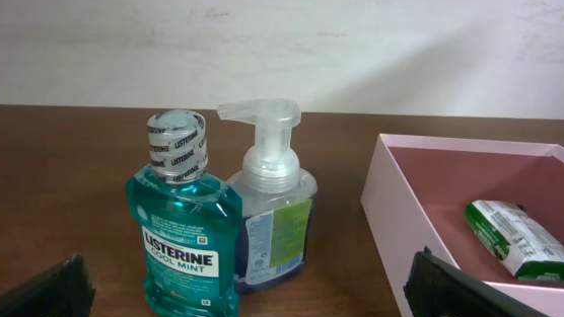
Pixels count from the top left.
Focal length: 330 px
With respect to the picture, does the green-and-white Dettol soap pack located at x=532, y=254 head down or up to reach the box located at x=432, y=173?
up
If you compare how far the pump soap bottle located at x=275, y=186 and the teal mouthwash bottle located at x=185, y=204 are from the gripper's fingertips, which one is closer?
the teal mouthwash bottle
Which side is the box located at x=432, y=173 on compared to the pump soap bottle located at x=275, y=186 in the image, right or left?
right
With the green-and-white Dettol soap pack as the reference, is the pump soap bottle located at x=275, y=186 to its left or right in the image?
left
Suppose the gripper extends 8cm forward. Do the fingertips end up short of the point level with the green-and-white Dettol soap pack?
yes
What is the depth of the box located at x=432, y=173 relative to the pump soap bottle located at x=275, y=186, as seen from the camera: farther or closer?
farther
